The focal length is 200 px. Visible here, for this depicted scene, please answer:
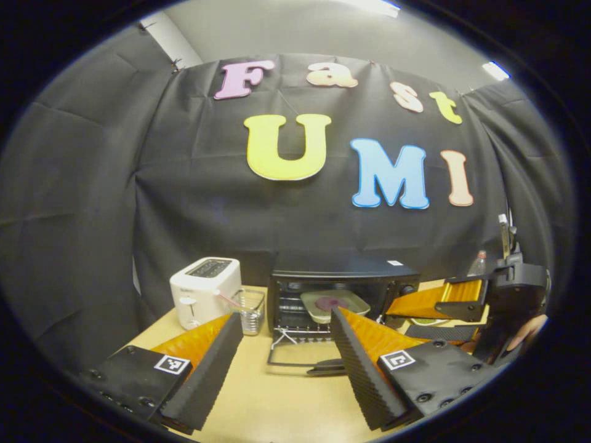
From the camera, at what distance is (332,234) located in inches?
29.05

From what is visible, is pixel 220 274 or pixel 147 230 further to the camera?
pixel 147 230

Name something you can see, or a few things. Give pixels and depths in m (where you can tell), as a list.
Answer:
- pale plate [350, 304]
- clear glass holder [250, 307]
- white toaster [204, 291]: 0.369 m
- black electric oven [341, 271]: 0.427 m

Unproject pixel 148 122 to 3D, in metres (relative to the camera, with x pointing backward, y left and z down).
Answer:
(-0.638, 0.697, -0.559)

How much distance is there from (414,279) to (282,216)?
0.510 metres

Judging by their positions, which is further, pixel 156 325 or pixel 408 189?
pixel 408 189

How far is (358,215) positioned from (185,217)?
27.17 inches

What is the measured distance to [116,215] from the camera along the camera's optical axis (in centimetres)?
51.3

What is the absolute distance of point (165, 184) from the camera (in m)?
0.690

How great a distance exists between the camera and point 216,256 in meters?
0.736

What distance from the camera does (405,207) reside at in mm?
730

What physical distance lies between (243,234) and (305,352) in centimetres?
52.1

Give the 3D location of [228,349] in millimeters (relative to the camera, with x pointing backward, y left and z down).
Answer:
(-95, 41, 93)

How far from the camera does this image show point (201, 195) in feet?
2.322

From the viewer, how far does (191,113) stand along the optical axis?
2.321ft

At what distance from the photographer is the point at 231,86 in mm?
749

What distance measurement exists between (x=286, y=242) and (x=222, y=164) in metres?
0.428
